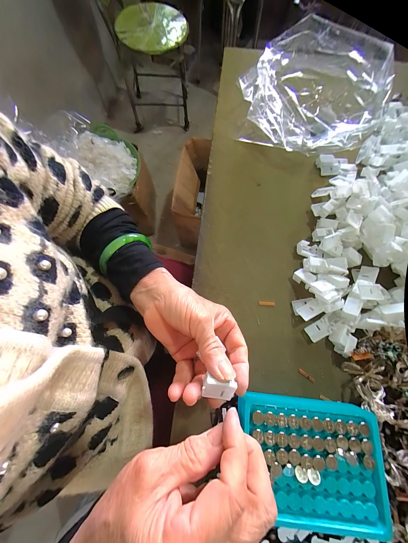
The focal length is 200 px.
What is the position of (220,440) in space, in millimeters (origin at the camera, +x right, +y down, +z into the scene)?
(12, 121, 140)

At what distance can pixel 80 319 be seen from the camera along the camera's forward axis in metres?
0.190

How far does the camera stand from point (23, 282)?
13.2 cm

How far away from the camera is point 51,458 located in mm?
171

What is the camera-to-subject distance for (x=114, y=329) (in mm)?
256

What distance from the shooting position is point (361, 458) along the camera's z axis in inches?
7.25

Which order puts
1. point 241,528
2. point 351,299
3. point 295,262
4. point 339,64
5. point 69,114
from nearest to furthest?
point 241,528
point 351,299
point 295,262
point 339,64
point 69,114

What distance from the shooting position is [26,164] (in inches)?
7.34

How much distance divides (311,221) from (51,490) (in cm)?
48.6

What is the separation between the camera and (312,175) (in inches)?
13.53

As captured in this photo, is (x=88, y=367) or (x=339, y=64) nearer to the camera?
(x=88, y=367)

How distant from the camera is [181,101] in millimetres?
1369

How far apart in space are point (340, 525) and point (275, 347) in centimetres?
15.2

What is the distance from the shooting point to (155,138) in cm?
130.5

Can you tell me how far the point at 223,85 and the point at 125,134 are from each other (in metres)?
1.261

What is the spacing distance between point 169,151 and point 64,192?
1.253m

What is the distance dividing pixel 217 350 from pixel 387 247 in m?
0.245

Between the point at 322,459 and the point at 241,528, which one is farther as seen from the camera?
the point at 322,459

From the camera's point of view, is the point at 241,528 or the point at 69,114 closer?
the point at 241,528

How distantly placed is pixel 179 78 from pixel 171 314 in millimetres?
1594

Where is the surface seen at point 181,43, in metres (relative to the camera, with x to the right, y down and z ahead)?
(-0.104, -1.082, 0.925)

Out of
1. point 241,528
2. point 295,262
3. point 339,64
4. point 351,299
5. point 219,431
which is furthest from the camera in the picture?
point 339,64

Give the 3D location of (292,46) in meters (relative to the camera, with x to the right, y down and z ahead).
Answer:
(0.160, -0.407, 0.352)
